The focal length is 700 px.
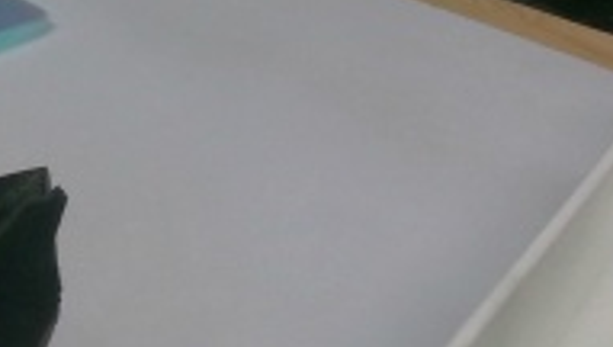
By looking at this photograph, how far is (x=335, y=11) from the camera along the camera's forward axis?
0.465 m

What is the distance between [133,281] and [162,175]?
0.216 ft

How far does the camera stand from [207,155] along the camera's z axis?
1.069ft

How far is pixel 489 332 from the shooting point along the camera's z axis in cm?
13.8

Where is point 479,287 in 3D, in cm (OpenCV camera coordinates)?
(6.6, 4.3, 27.0)

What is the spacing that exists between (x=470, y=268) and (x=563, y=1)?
185.2cm

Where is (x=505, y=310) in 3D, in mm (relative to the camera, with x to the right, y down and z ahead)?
(39, 27, 140)

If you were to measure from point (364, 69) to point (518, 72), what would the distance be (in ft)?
0.298

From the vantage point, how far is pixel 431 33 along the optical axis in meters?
0.448

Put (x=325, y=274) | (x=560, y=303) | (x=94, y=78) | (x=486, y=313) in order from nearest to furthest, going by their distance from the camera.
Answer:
1. (x=486, y=313)
2. (x=560, y=303)
3. (x=325, y=274)
4. (x=94, y=78)

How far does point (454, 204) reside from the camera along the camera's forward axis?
1.015ft

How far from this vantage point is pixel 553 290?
0.185 m

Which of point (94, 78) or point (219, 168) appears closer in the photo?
point (219, 168)

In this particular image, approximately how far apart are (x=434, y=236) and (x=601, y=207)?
0.105m

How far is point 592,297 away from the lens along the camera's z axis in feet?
0.866

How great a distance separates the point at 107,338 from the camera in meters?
0.238

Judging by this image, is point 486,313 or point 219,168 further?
point 219,168

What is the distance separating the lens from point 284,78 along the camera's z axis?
0.387m

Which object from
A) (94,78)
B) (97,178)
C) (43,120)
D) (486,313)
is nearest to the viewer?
(486,313)

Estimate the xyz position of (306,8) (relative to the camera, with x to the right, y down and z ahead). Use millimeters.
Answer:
(0, -110, 465)

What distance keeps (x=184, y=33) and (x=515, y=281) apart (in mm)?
326

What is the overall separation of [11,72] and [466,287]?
0.870ft
